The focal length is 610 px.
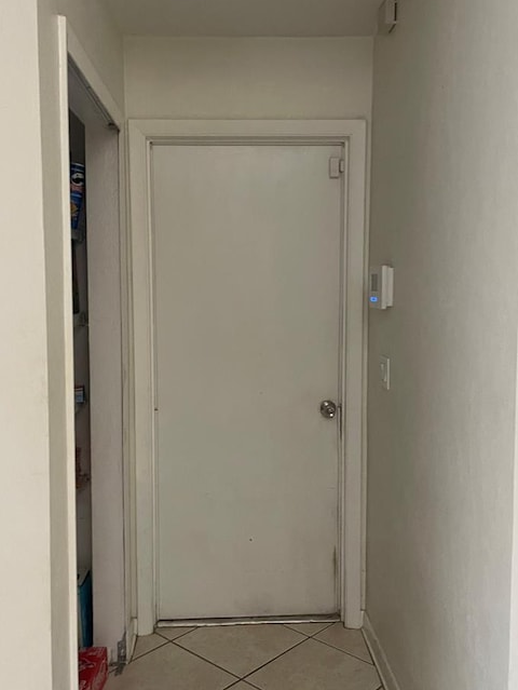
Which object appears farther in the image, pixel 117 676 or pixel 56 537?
pixel 117 676

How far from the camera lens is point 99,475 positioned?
224 centimetres

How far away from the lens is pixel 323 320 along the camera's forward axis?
8.20 ft

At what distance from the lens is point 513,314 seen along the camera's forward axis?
120 cm

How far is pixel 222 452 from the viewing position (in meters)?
2.53

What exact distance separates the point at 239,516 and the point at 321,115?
64.8 inches

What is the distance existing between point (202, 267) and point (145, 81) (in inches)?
28.9

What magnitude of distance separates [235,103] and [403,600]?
1.88 m

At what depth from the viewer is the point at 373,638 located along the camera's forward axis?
2372 mm

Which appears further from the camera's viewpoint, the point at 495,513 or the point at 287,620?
the point at 287,620

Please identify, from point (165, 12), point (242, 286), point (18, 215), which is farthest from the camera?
point (242, 286)

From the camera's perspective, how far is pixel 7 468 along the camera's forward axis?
1.27 meters

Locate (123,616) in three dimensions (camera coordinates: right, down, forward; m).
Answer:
(-0.50, 1.00, 2.27)

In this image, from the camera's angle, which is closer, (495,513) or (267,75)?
(495,513)

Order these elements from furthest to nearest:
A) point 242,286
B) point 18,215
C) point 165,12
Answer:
point 242,286, point 165,12, point 18,215

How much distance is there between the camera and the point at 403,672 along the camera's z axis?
1.98m

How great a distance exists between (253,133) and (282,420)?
1145mm

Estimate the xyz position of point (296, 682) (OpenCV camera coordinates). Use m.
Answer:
(0.13, 1.20, 2.19)

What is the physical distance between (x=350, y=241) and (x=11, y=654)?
178cm

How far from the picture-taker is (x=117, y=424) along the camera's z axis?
2233 mm

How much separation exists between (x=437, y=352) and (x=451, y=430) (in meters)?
0.22

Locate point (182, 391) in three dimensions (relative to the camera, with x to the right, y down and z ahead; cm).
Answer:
(-31, 19, 250)

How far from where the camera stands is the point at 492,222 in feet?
4.23
